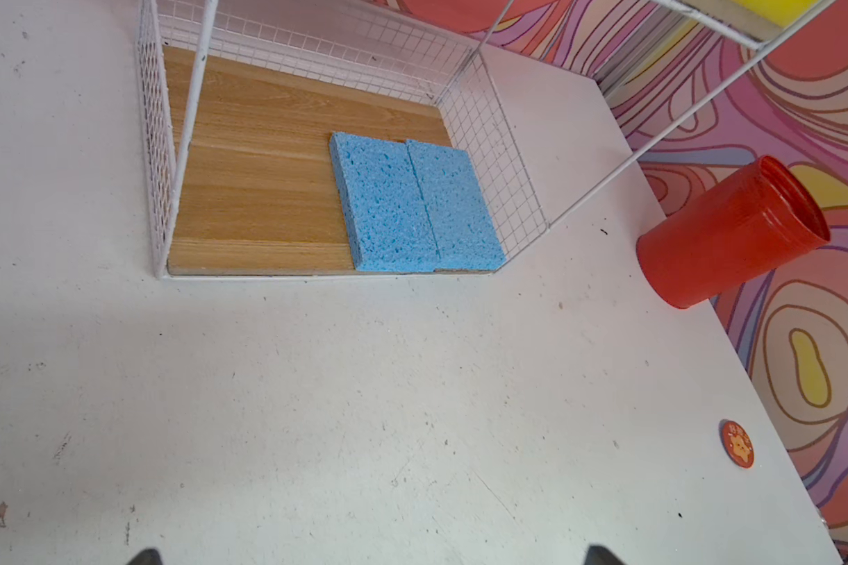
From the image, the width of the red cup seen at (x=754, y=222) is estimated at 4.1 inches.
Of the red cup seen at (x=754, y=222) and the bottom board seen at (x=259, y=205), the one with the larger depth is the red cup.
